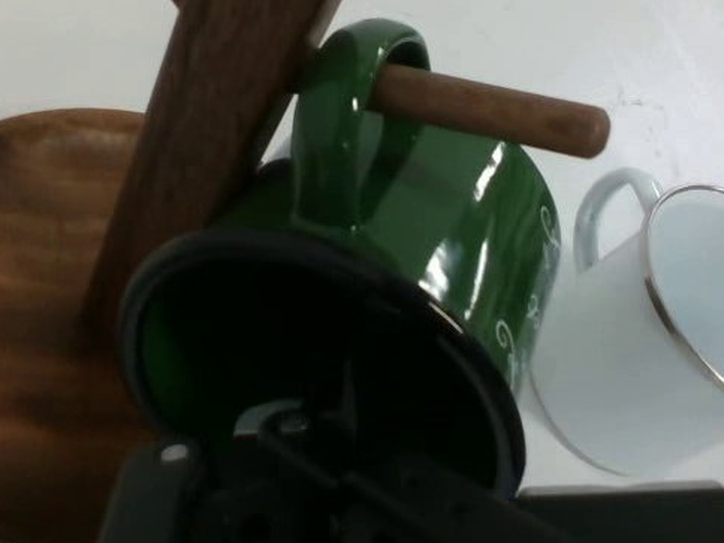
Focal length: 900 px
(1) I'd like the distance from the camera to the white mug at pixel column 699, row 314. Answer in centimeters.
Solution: Roughly 34.0 cm from the viewpoint.
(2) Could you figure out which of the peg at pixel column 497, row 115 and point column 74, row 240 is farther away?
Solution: Point column 74, row 240 is deeper.
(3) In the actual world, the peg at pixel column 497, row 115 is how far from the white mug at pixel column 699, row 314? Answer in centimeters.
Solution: About 21.1 cm apart.
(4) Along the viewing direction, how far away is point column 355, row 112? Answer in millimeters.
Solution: I'd say 161 mm.
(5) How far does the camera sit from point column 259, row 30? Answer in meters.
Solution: It's about 0.168 m away.
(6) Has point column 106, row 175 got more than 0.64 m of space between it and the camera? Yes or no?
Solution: no
